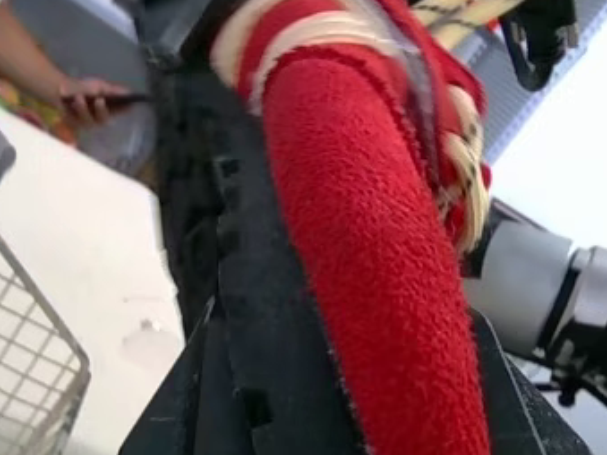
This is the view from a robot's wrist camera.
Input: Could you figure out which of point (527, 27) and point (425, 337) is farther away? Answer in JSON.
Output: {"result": "point (527, 27)"}
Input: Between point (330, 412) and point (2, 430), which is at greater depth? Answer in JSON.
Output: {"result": "point (2, 430)"}
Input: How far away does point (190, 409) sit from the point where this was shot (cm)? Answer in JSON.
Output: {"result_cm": 6.8}
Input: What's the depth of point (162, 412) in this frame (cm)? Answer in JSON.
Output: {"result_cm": 6.8}
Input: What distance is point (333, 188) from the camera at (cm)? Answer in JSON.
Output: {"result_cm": 6.9}
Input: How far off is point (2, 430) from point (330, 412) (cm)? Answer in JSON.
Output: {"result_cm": 36.9}
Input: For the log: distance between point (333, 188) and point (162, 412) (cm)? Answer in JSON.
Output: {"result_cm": 2.7}
